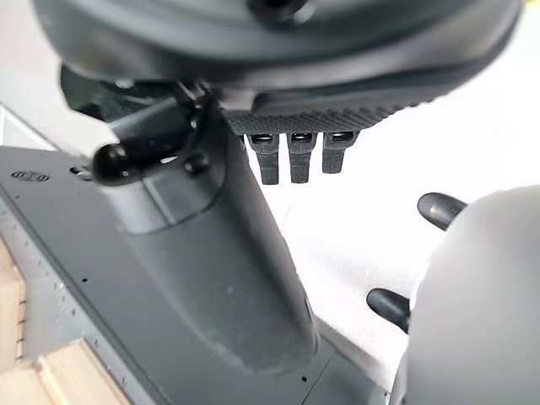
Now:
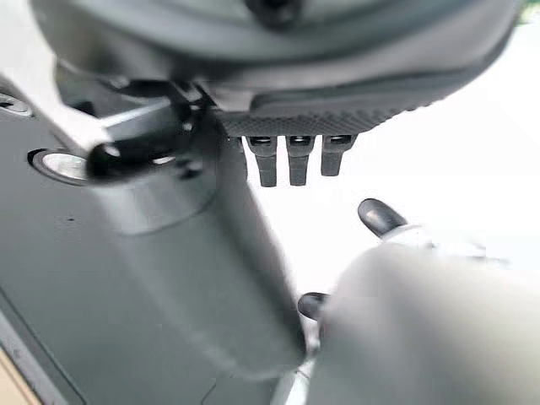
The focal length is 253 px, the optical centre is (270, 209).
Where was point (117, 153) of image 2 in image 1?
on the gripper
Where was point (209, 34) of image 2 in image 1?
on the gripper
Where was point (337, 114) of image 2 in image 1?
on the gripper
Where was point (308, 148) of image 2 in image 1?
on the gripper
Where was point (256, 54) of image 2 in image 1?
on the gripper
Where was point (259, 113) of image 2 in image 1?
on the gripper
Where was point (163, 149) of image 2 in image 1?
on the gripper
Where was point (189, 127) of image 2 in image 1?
on the gripper
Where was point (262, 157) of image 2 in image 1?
on the gripper
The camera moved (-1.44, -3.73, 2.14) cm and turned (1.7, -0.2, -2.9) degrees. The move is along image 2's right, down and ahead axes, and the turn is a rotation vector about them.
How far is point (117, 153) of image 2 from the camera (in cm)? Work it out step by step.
Match in image 1: it moves with the camera, so can't triangulate
Depth by eye ≈ 5.5 cm
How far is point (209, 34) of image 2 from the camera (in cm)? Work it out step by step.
Match in image 1: it moves with the camera, so can't triangulate
Depth by eye ≈ 4.3 cm
